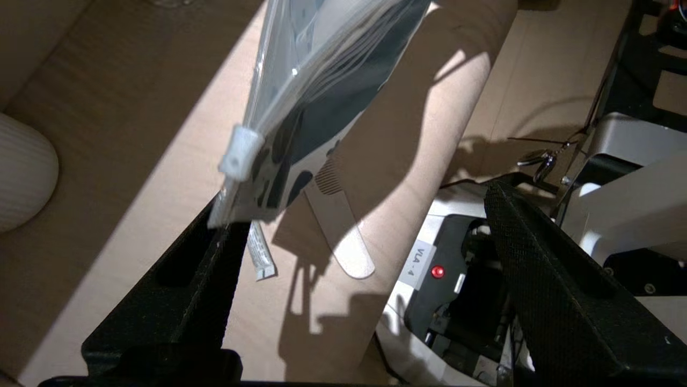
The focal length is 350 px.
how far the small sachet located at (261, 255) from the white comb located at (338, 225)
(1) 59 mm
(2) 118 mm
1
how far the point at (624, 343) from the point at (389, 208)
(1) 45 mm
(2) 196 mm
(3) 94 mm
2
how far the point at (415, 215) from the point at (31, 231)
(1) 191 mm
(2) 293 mm
(3) 125 mm
2
